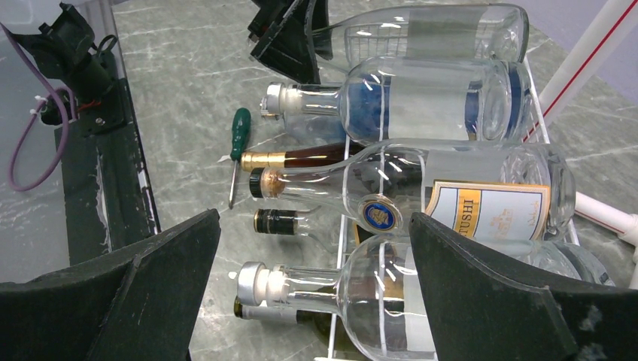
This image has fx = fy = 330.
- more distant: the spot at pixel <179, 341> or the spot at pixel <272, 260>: the spot at pixel <272, 260>
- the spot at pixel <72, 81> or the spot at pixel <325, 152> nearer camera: the spot at pixel <325, 152>
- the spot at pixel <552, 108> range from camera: 0.31 m
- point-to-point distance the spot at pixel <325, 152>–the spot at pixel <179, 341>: 0.33 m
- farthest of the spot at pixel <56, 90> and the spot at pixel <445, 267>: the spot at pixel <56, 90>
